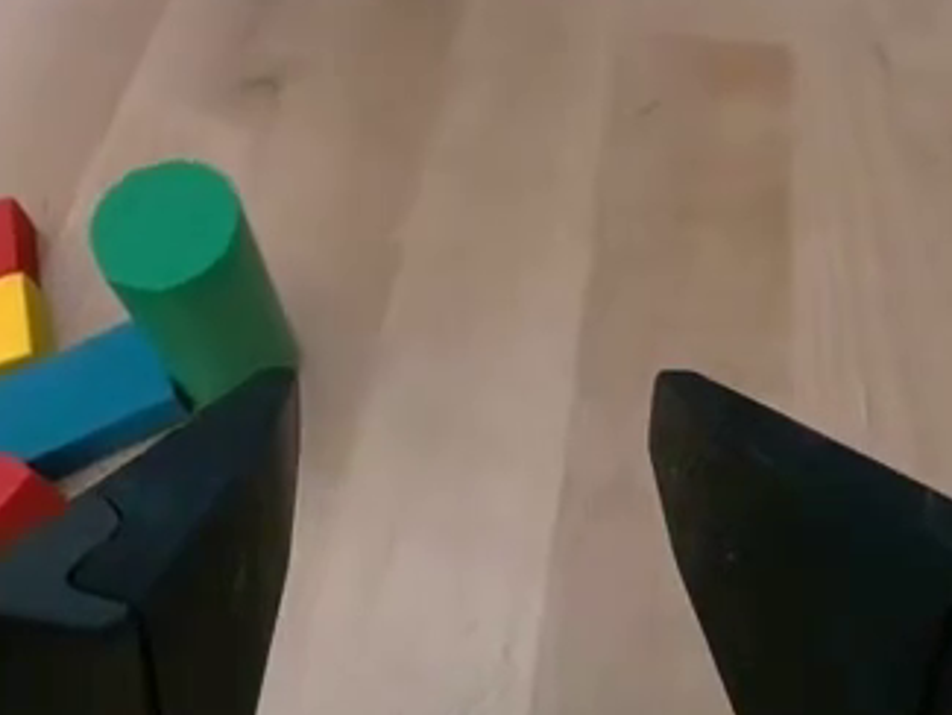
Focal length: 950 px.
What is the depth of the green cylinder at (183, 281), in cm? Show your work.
True size ≈ 2.7 cm
Edges: (124, 304), (258, 253)
Size in pixels = √((258 - 124)² + (304 - 253)²) = 143 px
Depth = focal length · true size / size in pixels = 950 · 2.7 / 143 = 17.9 cm
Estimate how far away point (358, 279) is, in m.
0.240
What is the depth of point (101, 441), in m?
0.215
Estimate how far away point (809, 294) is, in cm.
22.4
